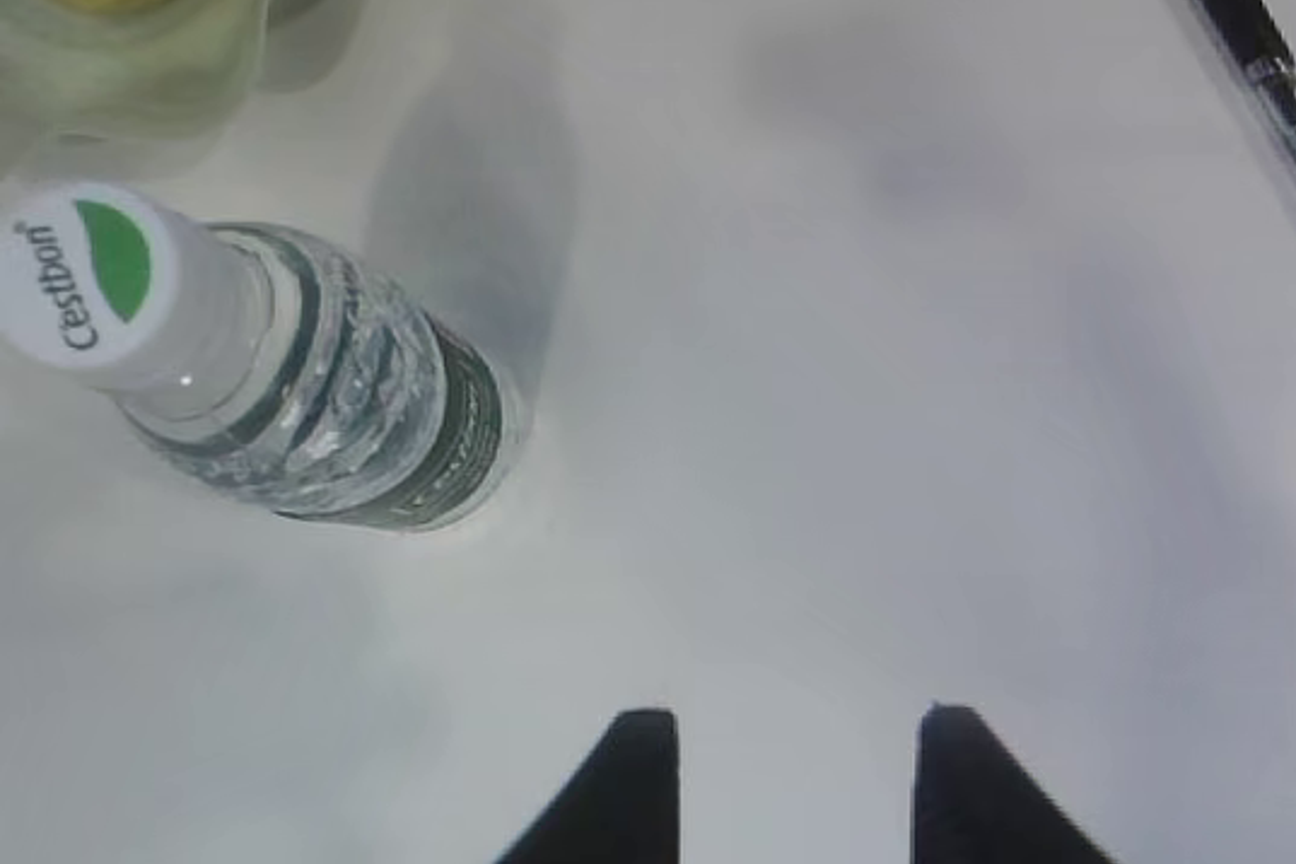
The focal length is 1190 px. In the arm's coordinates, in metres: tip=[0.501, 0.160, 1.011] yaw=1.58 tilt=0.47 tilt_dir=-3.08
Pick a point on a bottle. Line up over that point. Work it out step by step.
Bottle: pixel (314, 389)
Where the gripper would land: (806, 664)
Offset right in the picture ~ -0.099 m
Offset up in the picture ~ 0.062 m
Picture right, in the arm's axes = (cos(yaw), sin(yaw)) = (cos(1.58), sin(1.58)) = (-0.009, 1.000)
Picture up, in the arm's axes = (-sin(yaw), cos(yaw)) = (-1.000, -0.009)
Move = offset right * picture right + offset up * picture up = -0.099 * (-0.009, 1.000) + 0.062 * (-1.000, -0.009) = (-0.061, -0.100) m
Goal = tip + move = (0.501, 0.160) + (-0.061, -0.100) = (0.440, 0.060) m
Distance to move = sqrt((-0.061)**2 + (-0.100)**2) = 0.117 m
Lined up to begin with (within 0.02 m)? 0.117 >= 0.02, so no
